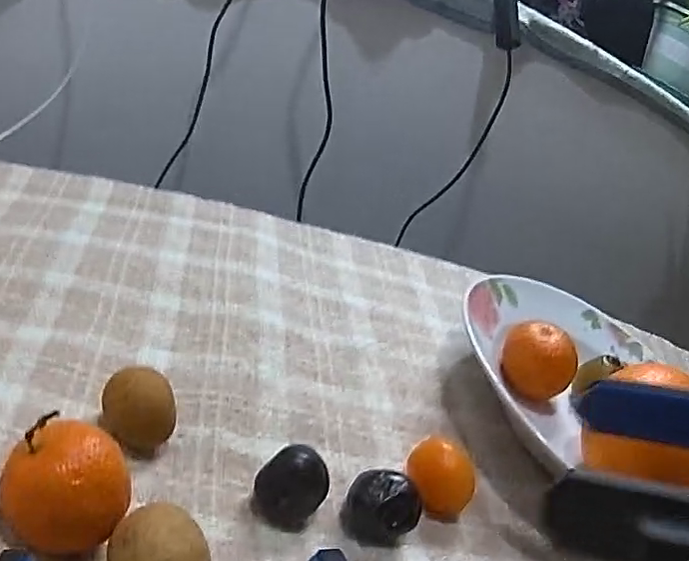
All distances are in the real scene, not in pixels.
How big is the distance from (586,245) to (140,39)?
19.20 inches

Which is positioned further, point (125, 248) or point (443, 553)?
point (125, 248)

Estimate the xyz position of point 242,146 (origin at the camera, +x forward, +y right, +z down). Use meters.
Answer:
(0.530, -0.085, -0.119)

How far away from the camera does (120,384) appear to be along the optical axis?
0.183m

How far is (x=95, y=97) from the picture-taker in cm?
47.8

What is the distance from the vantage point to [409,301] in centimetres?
34.3

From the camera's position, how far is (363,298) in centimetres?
32.6

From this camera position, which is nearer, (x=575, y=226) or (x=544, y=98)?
(x=544, y=98)

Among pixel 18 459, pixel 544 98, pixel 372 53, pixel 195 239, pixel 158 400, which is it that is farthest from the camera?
pixel 544 98

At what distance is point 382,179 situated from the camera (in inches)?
22.45

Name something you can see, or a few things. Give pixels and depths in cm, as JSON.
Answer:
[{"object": "brown fruit", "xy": [157, 559], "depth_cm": 12.9}]

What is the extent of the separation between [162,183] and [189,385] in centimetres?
35.3

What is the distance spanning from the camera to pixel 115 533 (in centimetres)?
13.3

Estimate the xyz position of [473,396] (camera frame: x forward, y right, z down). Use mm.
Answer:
(289, 64, 53)

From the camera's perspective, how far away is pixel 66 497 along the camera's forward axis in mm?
132

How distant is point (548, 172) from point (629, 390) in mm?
441

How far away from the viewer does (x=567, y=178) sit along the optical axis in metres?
0.600

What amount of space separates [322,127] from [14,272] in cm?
34.6
